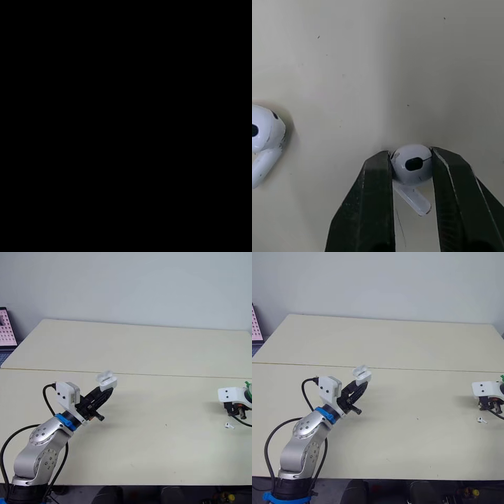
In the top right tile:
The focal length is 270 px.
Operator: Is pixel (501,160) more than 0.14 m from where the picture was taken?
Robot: no
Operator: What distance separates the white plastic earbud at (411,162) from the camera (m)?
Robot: 0.094 m
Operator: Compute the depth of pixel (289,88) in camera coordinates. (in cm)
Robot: 9.8 cm
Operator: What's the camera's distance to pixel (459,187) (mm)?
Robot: 71 mm
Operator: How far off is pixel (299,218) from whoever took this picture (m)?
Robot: 0.113 m
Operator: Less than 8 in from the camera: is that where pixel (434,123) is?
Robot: yes
